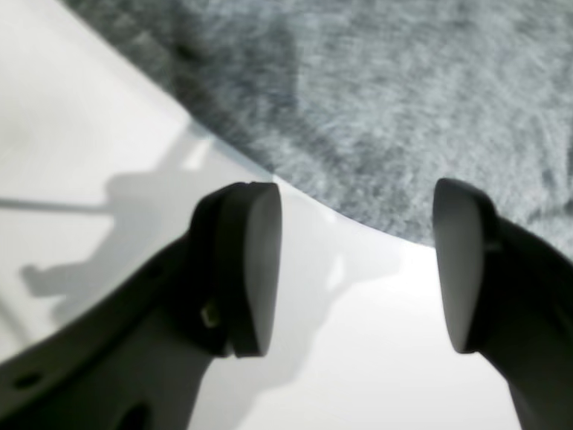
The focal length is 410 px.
Operator: From the camera's viewpoint, is the T-shirt at 434,83 closer in than pixel 469,247? Return a boolean.
Robot: False
Operator: Which one's nearer, pixel 422,382 or pixel 126,249?
Robot: pixel 126,249
Operator: Estimate how far from the lens pixel 143,42 is. Answer in centimeters. Number only.
Robot: 14.1
Operator: the depth at pixel 99,50 in centimeters? Number only.
Robot: 14.0
Operator: Judging from the image, how far is pixel 126,249 from the T-shirt at 434,83 in centimeters? Number only.
Robot: 14.6
Operator: Quick check: how far is pixel 143,42 from pixel 47,242 in centimeters? Number only.
Robot: 7.8
Operator: From this vantage point, how far off is pixel 392,100 in centimeters? Number only.
Robot: 17.4
